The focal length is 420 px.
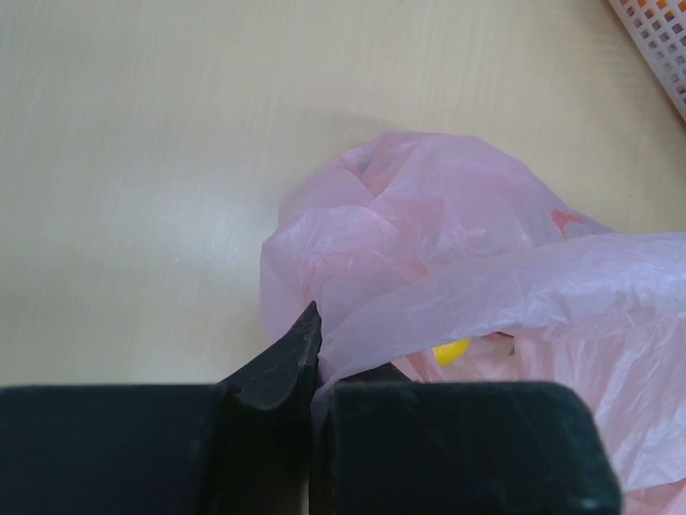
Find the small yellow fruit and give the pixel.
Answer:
(452,351)

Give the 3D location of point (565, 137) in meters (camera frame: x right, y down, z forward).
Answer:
(0.178, -0.102, 0.338)

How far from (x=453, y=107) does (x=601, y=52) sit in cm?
14.4

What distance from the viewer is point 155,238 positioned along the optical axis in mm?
289

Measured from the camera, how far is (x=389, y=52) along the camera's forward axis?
12.70 inches

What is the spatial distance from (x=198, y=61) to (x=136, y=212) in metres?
0.118

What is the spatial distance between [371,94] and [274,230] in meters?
0.127

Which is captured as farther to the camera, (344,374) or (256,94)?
(256,94)

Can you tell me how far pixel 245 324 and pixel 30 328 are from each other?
5.51 inches

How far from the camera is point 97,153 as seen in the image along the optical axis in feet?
0.944

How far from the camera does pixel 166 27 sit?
0.986 feet

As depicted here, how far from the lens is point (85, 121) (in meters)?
0.288

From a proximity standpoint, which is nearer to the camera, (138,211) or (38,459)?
(38,459)

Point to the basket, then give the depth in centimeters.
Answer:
(656,42), 32.6 centimeters

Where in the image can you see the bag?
(430, 236)

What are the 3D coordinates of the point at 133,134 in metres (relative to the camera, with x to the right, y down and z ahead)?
(-0.149, -0.090, 0.292)

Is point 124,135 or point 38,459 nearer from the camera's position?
point 38,459

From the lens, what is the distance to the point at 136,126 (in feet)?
0.960

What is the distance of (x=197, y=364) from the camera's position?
11.30 inches

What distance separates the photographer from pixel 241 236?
0.975ft
